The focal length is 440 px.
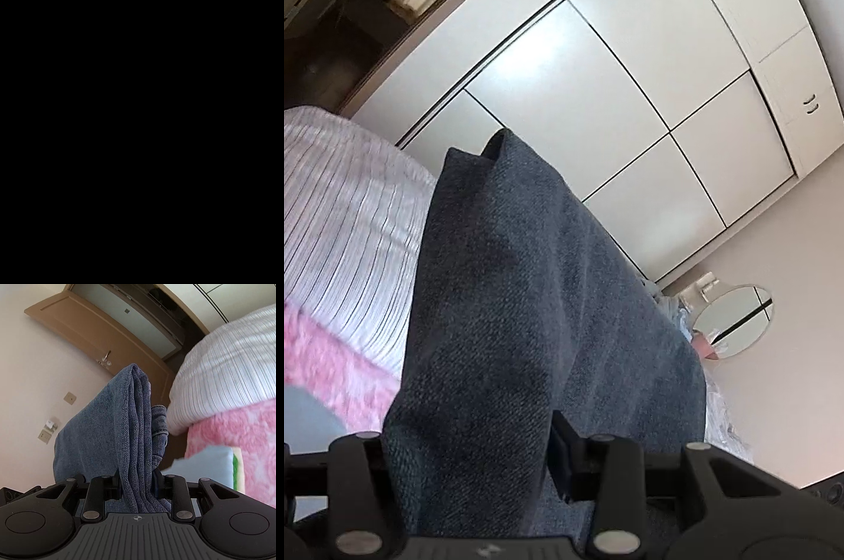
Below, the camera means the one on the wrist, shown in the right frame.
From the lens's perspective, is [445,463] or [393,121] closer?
[445,463]

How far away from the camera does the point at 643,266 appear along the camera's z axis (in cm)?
251.7

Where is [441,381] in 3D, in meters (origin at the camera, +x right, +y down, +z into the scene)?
(-0.029, 0.024, 0.102)

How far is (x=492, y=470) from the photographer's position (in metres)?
0.097

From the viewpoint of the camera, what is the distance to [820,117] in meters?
2.229

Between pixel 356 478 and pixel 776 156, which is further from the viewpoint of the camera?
pixel 776 156

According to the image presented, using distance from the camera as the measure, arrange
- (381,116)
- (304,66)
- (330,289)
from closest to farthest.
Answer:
(330,289)
(381,116)
(304,66)

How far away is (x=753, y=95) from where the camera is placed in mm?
2030

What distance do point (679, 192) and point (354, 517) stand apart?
2351mm

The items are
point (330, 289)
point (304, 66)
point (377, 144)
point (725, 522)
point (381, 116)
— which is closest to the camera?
point (725, 522)

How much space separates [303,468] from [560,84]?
74.33 inches

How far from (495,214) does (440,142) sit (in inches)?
72.76

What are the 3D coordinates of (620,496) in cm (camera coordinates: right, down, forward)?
(1.2, 4.0, 7.5)

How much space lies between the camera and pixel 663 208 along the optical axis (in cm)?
230.1

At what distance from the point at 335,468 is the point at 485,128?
189.0 cm

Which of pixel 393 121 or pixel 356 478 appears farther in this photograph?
pixel 393 121

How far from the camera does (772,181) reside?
2.390 m

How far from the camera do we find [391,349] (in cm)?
62.7

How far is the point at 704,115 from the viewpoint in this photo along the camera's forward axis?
202.7 cm

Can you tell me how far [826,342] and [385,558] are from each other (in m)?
2.328

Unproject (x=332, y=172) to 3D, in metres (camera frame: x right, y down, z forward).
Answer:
(-0.396, -0.198, 0.689)

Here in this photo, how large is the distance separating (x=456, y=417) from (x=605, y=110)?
1953 mm

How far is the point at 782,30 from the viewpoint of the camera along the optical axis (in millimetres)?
1846
